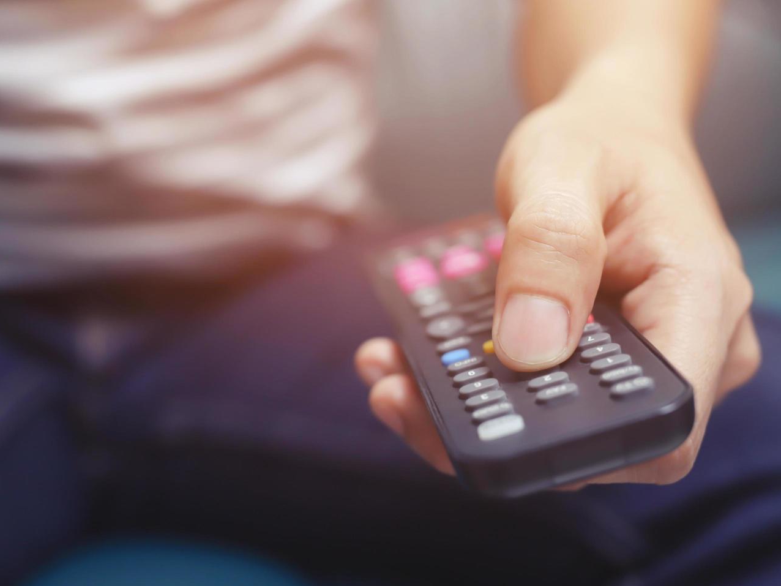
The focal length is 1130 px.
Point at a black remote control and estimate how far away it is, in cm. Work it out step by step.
Pixel: (510, 403)
Endpoints: (369, 266), (645, 460)
Span in the image = √((645 − 369)² + (460 − 266)²) = 337 px
Real span ≈ 7.2 cm
Depth = focal length × real span ÷ span in the image = 1130 × 7.2 ÷ 337 = 24.1 cm
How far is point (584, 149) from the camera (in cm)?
26.1
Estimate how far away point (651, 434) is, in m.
0.221
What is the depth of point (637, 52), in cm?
31.3
